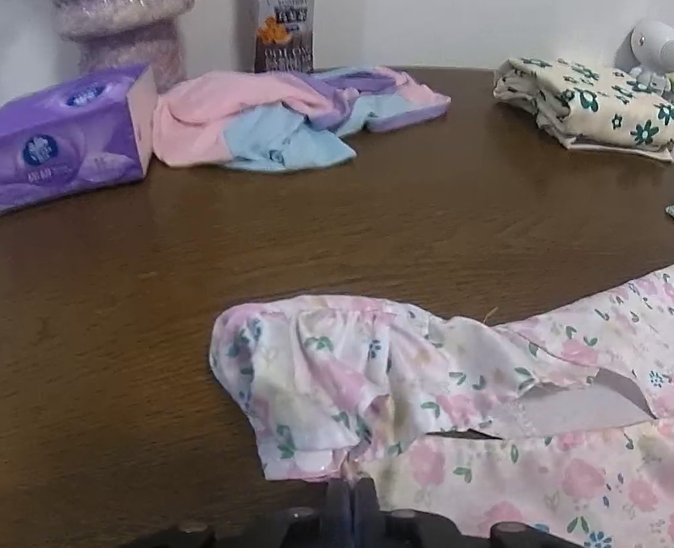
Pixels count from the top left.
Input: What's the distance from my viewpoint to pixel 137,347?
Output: 0.214 metres
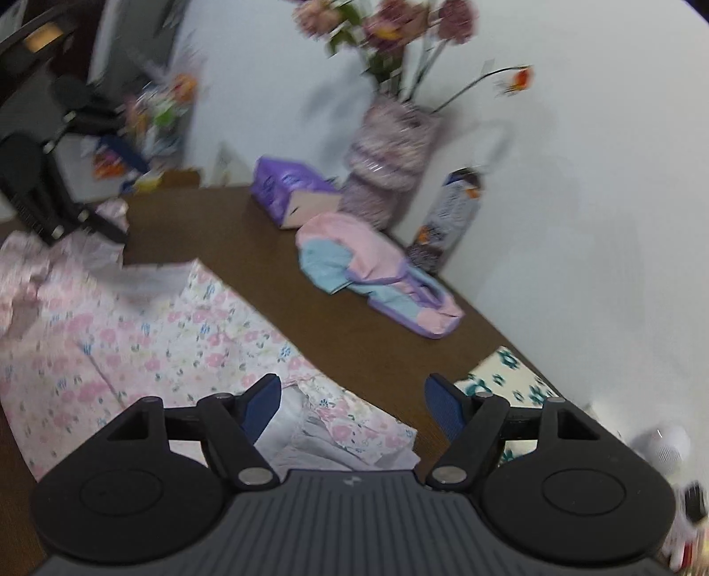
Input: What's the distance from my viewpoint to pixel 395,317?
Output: 0.427 metres
